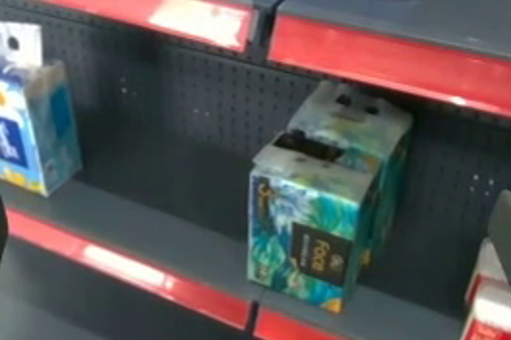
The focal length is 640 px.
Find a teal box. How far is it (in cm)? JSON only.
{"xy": [310, 196], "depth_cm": 69.4}
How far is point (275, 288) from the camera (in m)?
0.81
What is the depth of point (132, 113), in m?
1.07
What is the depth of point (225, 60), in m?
0.92
